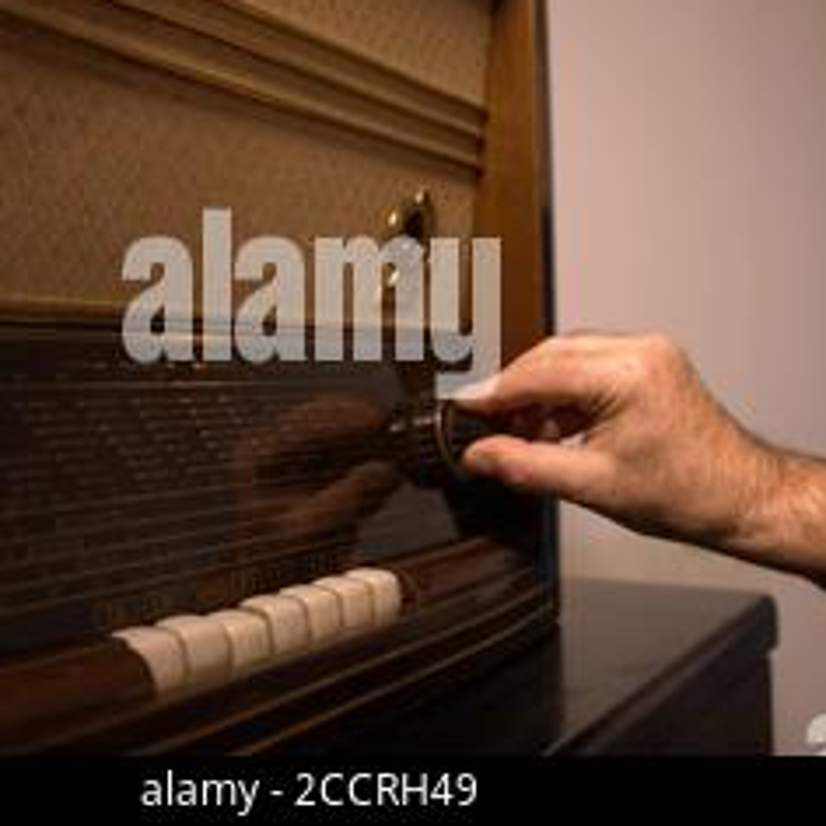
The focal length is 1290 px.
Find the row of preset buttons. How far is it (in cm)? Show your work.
Location: (264, 628)
Endpoints: (145, 659), (400, 589)
Size in the image = sqrt((400 - 145)**2 + (659 - 589)**2) = 264 px
True size ~ 10.2 cm
Distance from the camera = focal length * true size / size in the image = 1290 * 10.2 / 264 = 49.8 cm
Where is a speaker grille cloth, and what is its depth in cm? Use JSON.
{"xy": [15, 155], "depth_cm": 46.4}
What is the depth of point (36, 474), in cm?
45.2
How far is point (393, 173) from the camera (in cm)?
66.0
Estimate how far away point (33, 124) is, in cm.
47.1
